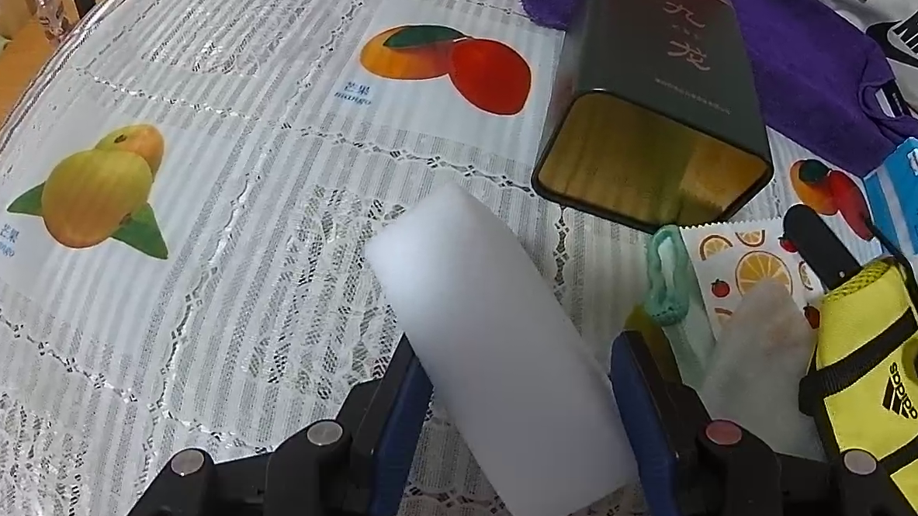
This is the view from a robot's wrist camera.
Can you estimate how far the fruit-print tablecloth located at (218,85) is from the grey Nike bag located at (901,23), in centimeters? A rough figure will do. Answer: 58
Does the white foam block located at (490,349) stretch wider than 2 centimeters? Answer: Yes
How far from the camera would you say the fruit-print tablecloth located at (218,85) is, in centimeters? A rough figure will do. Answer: 18
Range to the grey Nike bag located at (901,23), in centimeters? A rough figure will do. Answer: 34
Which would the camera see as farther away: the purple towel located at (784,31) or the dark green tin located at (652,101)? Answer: purple towel
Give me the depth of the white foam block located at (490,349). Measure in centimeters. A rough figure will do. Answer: 10
